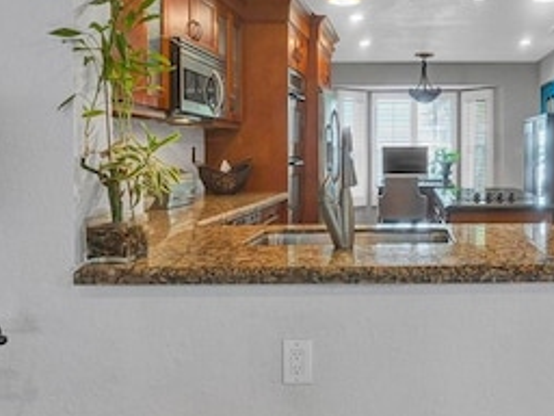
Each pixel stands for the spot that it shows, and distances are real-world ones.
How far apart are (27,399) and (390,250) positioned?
110cm

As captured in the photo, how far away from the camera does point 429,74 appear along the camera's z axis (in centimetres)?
817

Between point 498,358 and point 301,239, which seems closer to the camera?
point 498,358

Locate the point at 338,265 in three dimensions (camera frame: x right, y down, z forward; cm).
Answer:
(18, 15, 168)

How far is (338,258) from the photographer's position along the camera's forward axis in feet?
5.77

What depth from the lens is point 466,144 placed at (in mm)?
8338

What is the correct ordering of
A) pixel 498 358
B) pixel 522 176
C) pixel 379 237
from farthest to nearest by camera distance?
pixel 522 176
pixel 379 237
pixel 498 358

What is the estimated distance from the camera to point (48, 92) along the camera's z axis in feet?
6.04

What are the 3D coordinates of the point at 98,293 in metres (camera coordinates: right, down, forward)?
(-0.47, 0.23, 1.85)

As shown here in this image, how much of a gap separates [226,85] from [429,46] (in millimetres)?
3284

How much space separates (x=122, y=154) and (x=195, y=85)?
155 cm

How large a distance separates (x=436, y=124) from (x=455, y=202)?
4325 mm

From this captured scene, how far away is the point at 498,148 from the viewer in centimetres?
798

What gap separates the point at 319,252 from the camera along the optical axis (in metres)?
1.88

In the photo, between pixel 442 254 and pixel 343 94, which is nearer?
pixel 442 254

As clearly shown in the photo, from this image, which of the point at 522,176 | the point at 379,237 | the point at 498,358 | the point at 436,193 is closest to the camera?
the point at 498,358

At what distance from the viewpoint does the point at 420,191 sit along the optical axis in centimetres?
639

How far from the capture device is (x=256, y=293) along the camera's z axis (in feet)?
5.75

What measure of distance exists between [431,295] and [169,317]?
0.73 metres

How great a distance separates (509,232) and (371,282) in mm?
735

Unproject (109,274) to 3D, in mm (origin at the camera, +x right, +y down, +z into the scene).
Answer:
(-427, 169, 1796)

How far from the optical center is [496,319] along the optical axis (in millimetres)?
1625

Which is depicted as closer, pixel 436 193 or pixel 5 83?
pixel 5 83
